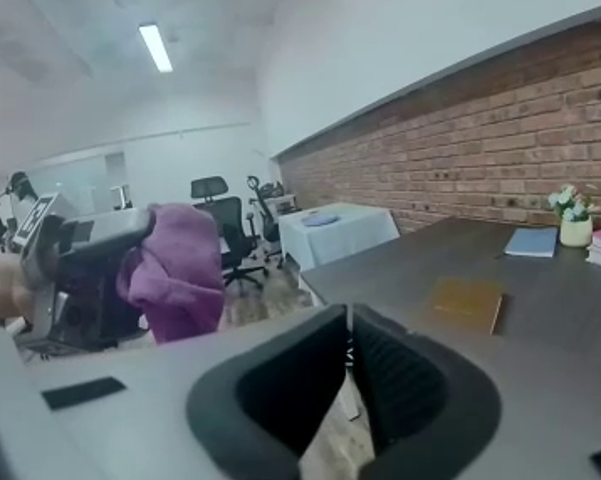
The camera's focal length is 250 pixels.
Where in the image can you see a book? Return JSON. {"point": [467, 299]}
